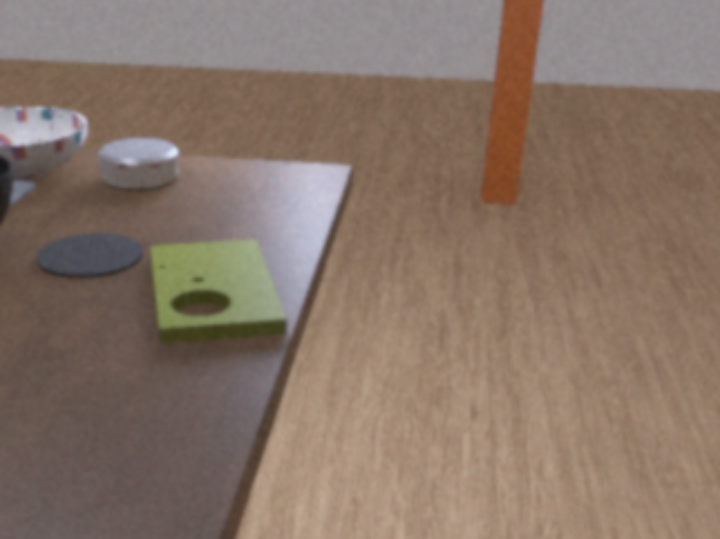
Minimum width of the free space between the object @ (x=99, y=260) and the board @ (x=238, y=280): 0.9 cm
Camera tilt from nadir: 66 deg
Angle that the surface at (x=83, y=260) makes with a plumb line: 90 deg
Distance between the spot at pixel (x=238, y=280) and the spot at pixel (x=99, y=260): 13.9 cm
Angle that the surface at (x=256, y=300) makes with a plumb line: 90 deg
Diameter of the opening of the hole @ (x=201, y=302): 4.7 cm
